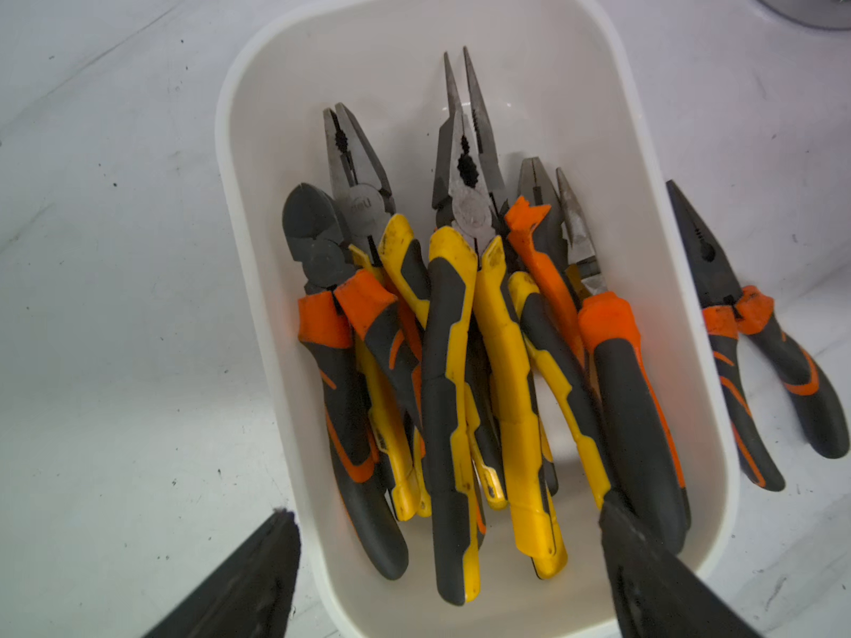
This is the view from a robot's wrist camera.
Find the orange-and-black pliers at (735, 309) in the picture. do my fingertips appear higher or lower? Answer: lower
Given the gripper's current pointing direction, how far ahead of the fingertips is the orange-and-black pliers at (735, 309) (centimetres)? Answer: 10.9 cm
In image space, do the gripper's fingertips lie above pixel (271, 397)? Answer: no
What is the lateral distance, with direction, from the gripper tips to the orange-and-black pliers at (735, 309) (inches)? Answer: right 6.1 in
